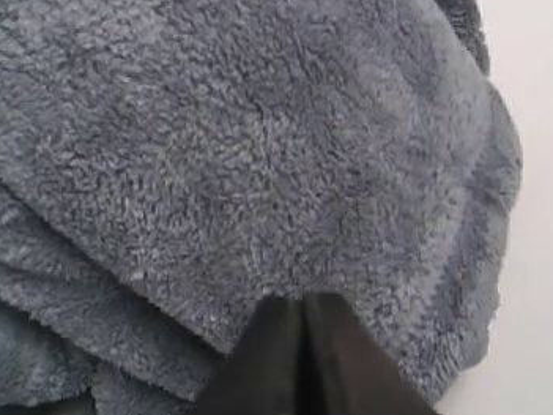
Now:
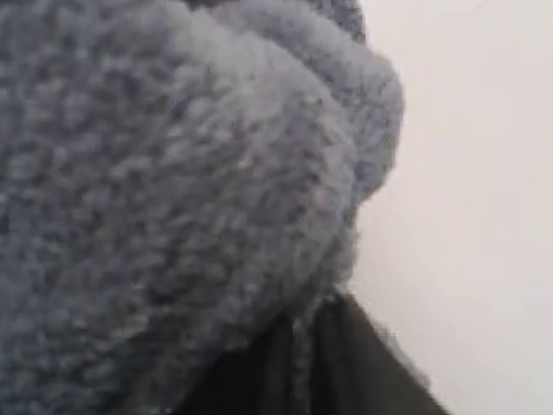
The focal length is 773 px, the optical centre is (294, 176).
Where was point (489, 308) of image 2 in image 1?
[549, 261]
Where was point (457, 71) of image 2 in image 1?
[535, 107]
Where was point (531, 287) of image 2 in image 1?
out of view
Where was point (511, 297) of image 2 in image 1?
out of view
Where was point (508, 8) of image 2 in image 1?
out of view
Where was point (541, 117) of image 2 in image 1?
out of view
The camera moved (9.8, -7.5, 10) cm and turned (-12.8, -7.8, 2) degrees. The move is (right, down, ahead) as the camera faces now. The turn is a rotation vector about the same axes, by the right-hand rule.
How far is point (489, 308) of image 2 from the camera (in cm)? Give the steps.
Same point in image 1: (549, 261)
Lens distortion: small
With the camera's turn undone = (549, 261) rotated by (12.8, 7.8, -2) degrees = (673, 76)
Parallax in y = 76 - 308 = -232 px
Pixels from centre = 76 - 176 = -100 px
Depth = (focal length * move down - pixels from centre * move ahead) / parallax = (773 * (-7.5) - (-100) * 10) / (-232) = (-5797.5 - (-1000)) / (-232) = -4797.5 / (-232) = 20.7 cm
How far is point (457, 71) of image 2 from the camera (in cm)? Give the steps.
Same point in image 1: (535, 107)
Lens distortion: small
With the camera's turn undone = (535, 107) rotated by (12.8, 7.8, -2) degrees = (666, -95)
Parallax in x = 666 - 457 = 209 px
Pixels from centre = 666 - 294 = 372 px
Depth = (focal length * move right - pixels from centre * move ahead) / parallax = (773 * 9.8 - 372 * 10) / 209 = (7575.4 - 3720) / 209 = 3855.4 / 209 = 18.4 cm
